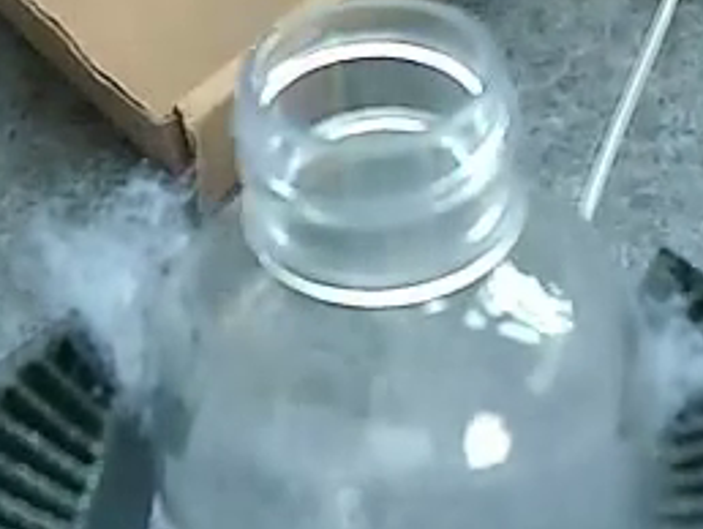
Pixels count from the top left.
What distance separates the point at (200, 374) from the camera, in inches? 4.5 in
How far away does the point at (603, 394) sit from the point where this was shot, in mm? 110 mm
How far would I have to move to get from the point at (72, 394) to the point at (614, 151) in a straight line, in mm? 158 mm
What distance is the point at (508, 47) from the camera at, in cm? 25.4 cm
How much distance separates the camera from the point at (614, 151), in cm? 24.6 cm
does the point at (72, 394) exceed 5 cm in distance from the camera Yep
